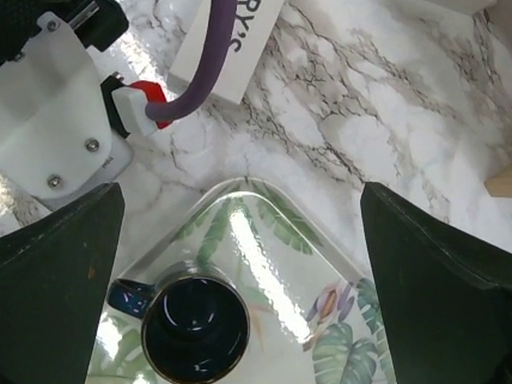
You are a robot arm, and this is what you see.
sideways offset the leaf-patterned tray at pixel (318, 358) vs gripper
Right: 5.3 cm.
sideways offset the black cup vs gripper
Left: 3.8 cm.
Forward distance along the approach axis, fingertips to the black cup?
2.9 cm.
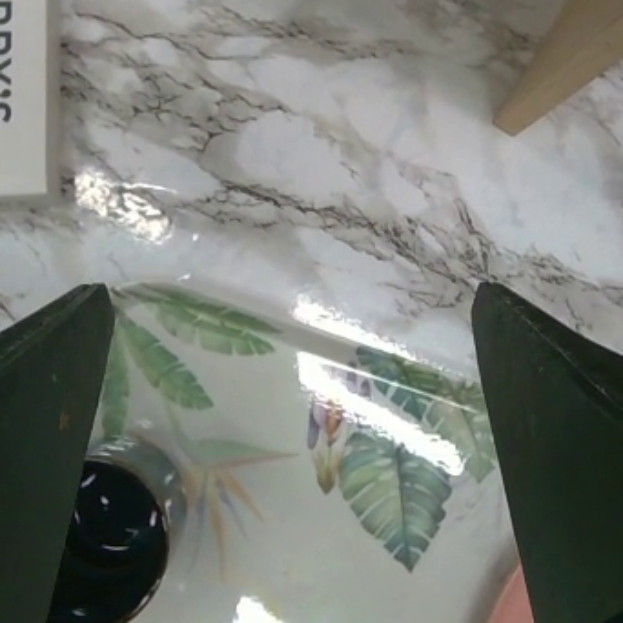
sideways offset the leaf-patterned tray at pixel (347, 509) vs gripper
Right: 2.0 cm.
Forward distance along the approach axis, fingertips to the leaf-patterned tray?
3.1 cm.
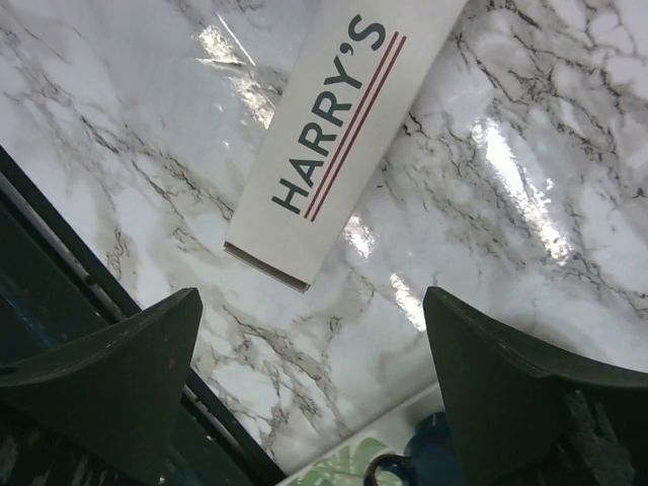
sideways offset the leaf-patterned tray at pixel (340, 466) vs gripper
Right: 1.7 cm.
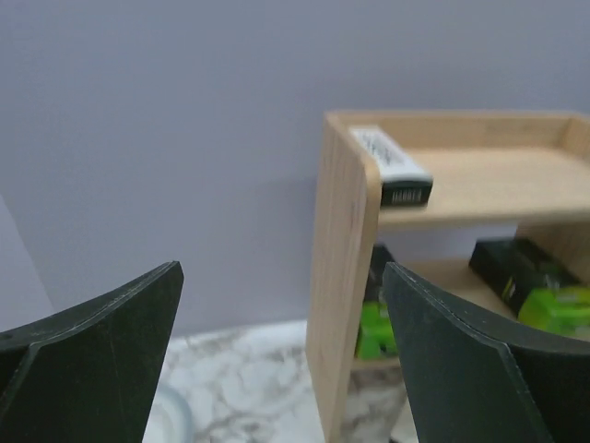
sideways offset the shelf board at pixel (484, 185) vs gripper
Right: 23.5 cm.
